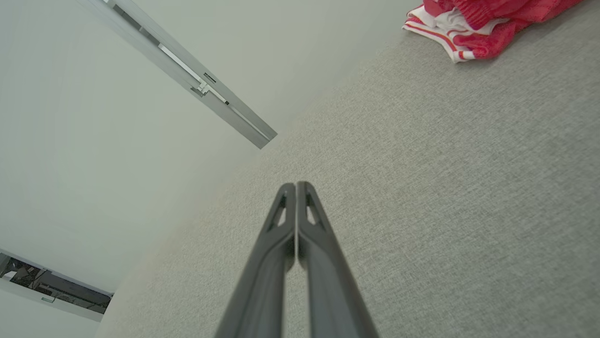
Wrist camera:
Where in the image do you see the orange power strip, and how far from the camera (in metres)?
no orange power strip in this image

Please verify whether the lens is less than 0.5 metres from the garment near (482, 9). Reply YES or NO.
YES

